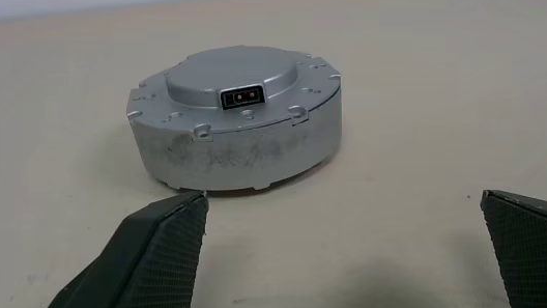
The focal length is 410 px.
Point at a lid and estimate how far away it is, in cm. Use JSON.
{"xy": [235, 85], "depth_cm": 14.9}
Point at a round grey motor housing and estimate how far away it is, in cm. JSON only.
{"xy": [235, 151], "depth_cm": 14.4}
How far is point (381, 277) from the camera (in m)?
0.119
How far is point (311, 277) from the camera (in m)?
0.121
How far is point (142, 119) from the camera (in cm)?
14.7
